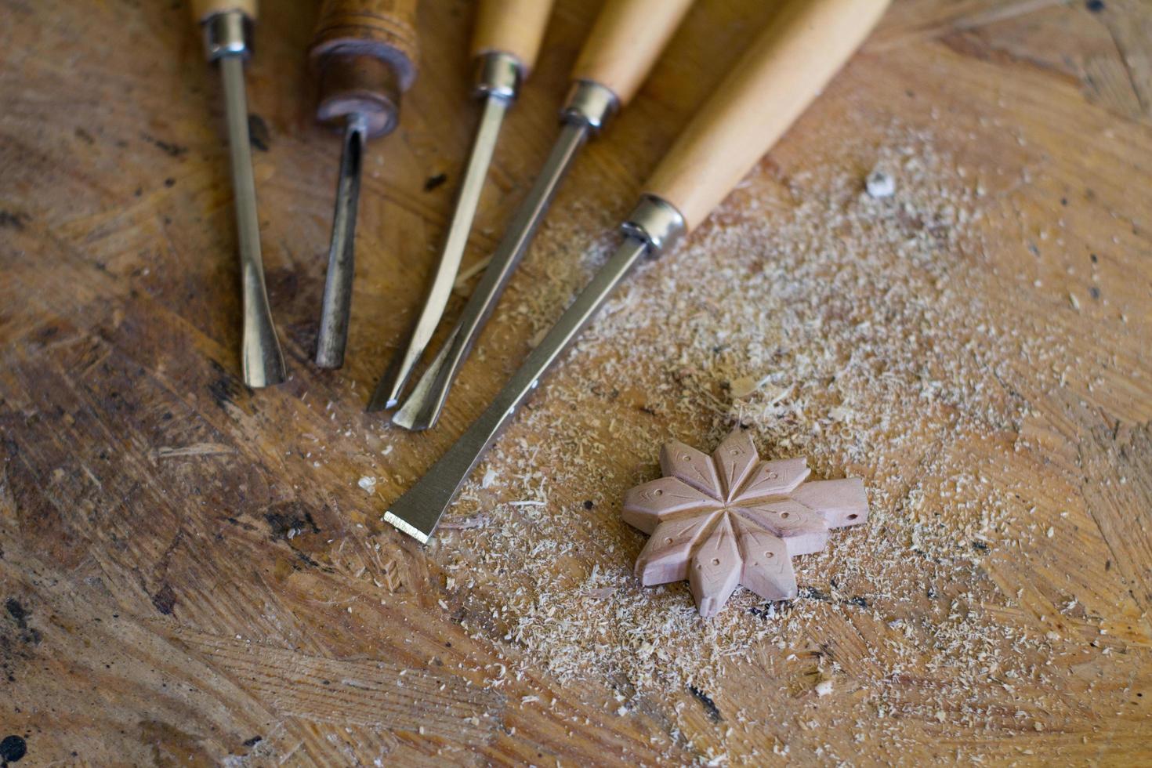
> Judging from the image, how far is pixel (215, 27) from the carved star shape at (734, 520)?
Close to 20.7 cm.
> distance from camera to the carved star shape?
It's about 31.2 cm away.
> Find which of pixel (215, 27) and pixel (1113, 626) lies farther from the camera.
Pixel (215, 27).
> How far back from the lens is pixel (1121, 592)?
31.8 cm, roughly.
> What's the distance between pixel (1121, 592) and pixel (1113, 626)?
Around 0.9 cm.
